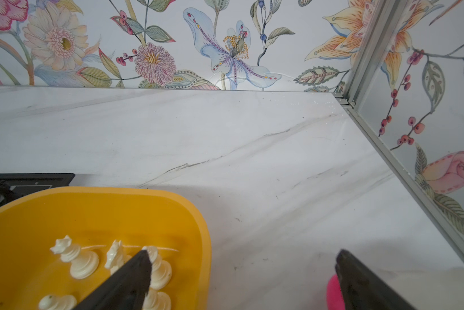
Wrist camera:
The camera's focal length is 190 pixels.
[request] Are the jaws located right of the yellow tray at (141,217) in this frame? Reply YES or NO.
[reply] YES
[request] Straight-line from the fingertips, is the white chessmen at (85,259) further than 10 cm away? Reply YES or NO.
[reply] YES
